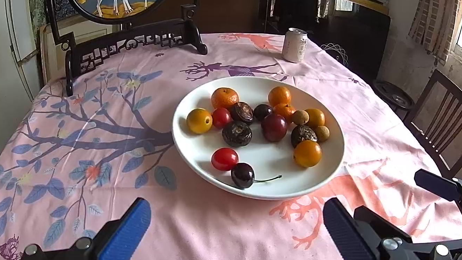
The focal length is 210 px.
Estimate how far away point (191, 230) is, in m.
0.21
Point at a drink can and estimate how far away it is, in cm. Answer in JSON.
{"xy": [294, 38], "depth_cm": 51.4}
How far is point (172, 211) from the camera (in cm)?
22.7
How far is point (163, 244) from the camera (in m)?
0.20
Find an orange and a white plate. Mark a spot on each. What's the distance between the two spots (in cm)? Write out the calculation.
Orange: pixel (225, 98), depth ≈ 33.1 cm
White plate: pixel (269, 159), depth ≈ 28.8 cm
Offset across the image ≈ 11.1 cm
Depth offset = 33.1 − 28.8 = 4.3 cm
Distance = √(offset across the image² + depth offset²) = √(11.1² + 4.3²) = 11.9 cm
